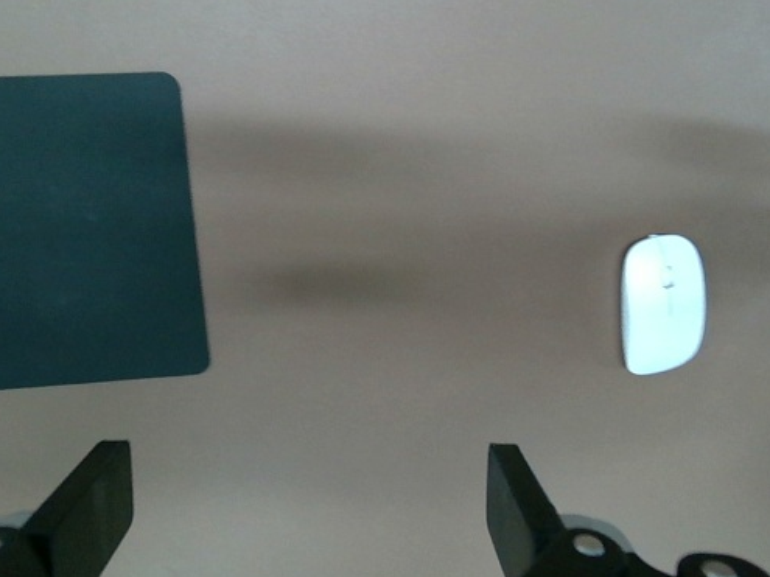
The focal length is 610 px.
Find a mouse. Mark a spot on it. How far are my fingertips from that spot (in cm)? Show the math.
Where the fingertips would meet: pixel (310, 457), depth ~ 16.4 cm
Mouse: pixel (663, 302), depth ~ 42.7 cm
Ahead = object depth - fingertip depth = 42.7 - 16.4 = 26.3 cm
Right of the fingertips ~ 23.5 cm
Down from the fingertips ~ -1.0 cm
Total distance = sqrt(ahead**2 + right**2 + down**2) = sqrt(26.3**2 + 23.5**2 + (-1.0)**2) = 35.3 cm
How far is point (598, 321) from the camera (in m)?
0.45
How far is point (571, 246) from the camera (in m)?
0.43
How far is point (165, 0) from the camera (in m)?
0.35
